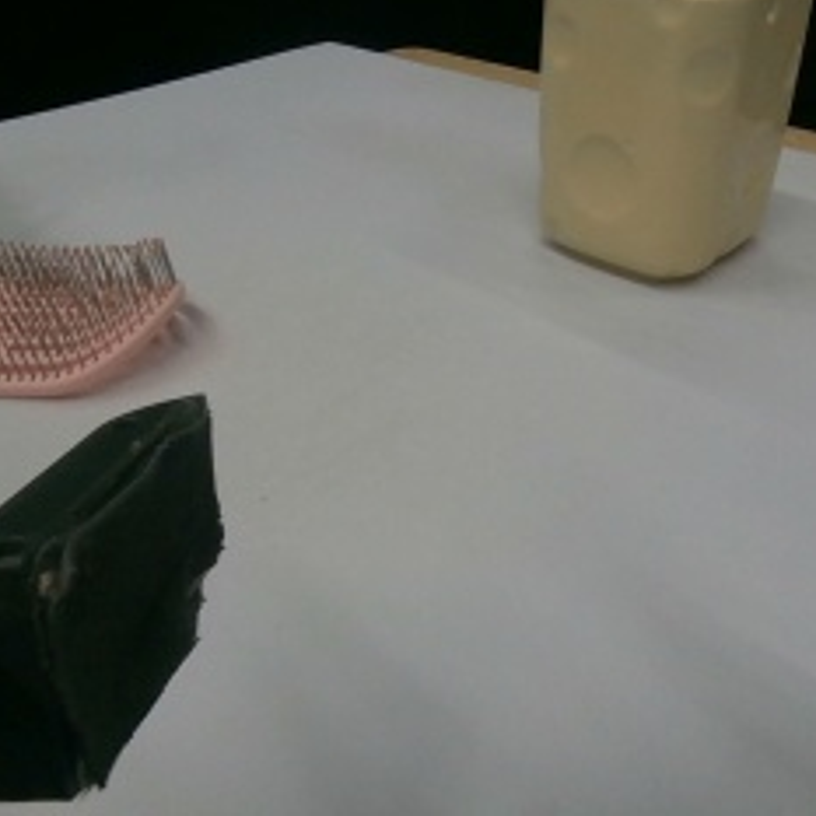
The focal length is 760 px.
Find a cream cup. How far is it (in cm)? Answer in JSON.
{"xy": [667, 117], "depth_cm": 26.9}
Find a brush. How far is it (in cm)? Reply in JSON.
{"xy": [12, 320], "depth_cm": 28.6}
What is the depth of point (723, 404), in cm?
25.3
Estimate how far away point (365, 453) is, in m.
0.238
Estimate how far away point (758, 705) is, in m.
0.167
